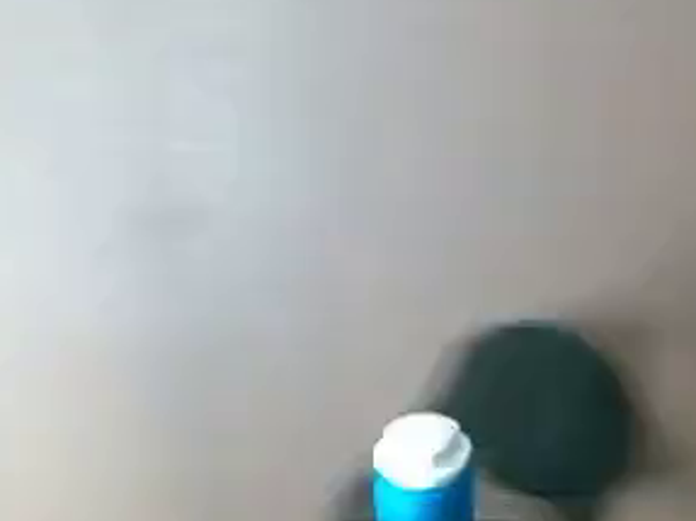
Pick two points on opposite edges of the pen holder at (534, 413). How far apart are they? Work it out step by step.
Real span: about 8.3 cm
Opposite edges: (475, 336), (613, 486)
Span in the image = sqrt((613 - 475)^2 + (486 - 336)^2) = 204 px
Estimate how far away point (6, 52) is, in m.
0.429
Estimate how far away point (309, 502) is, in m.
0.456
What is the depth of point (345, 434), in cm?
43.4
